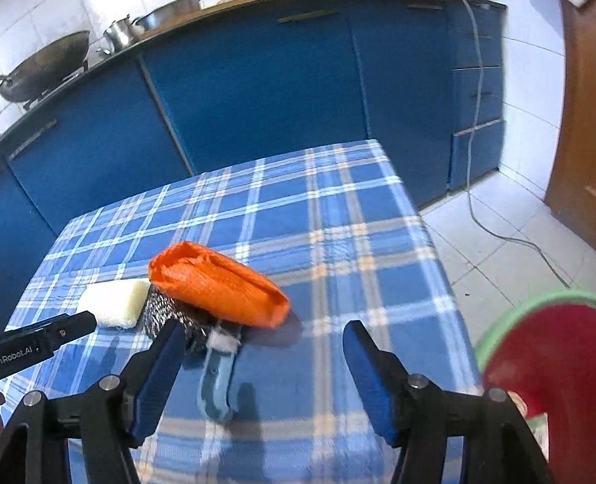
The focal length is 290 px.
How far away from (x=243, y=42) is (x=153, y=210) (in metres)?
0.393

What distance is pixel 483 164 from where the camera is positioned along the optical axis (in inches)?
40.40

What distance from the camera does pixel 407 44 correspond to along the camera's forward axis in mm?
611

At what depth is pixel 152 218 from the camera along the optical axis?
344 millimetres

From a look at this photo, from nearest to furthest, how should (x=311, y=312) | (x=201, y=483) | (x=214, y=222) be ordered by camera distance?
1. (x=201, y=483)
2. (x=311, y=312)
3. (x=214, y=222)

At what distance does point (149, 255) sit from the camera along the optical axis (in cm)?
28.8

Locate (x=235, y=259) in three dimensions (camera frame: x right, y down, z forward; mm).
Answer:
(-56, 15, 252)

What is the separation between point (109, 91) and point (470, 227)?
115.2cm

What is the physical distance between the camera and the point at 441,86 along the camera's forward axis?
2.402ft

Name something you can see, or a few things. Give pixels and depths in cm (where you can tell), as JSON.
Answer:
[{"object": "white cable", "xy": [470, 198]}, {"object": "crumpled orange bag", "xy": [222, 286], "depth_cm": 15.6}, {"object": "wok", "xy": [44, 65]}, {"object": "red basin", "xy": [571, 389]}, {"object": "light blue scrubber handle", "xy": [218, 380], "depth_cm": 16.7}, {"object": "blue cabinets", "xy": [250, 94], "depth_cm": 55.4}]

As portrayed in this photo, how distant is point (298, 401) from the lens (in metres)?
0.151

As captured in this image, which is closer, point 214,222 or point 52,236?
point 214,222

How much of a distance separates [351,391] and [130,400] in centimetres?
12.6

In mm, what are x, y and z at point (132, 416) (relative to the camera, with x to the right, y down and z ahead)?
(-41, 45, 55)

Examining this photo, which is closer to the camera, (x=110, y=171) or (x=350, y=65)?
(x=110, y=171)

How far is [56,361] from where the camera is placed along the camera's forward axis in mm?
200

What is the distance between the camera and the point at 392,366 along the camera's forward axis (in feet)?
0.251

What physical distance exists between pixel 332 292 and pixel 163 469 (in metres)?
0.170
